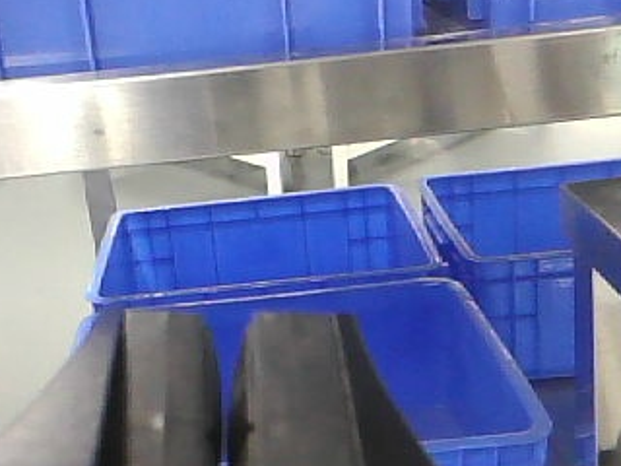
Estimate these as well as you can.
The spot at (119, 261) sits 1.267m from the camera.
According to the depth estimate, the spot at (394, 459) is 0.090m from the camera.
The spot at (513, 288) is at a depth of 1.144m.
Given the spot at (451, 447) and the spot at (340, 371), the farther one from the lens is the spot at (451, 447).
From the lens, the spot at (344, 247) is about 1.404m away.
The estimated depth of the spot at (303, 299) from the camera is 1.094m.
